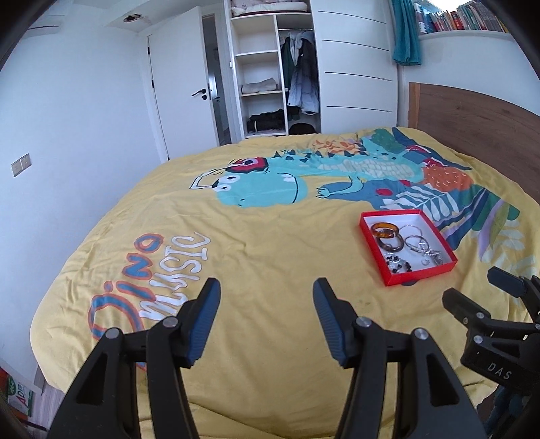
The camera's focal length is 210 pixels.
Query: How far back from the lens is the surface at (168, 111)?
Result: 184.4 centimeters.
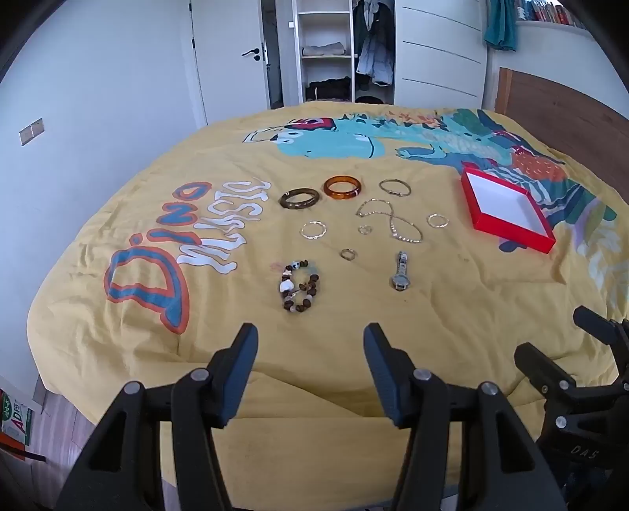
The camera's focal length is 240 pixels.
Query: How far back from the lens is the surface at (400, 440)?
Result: 15.4 centimeters.
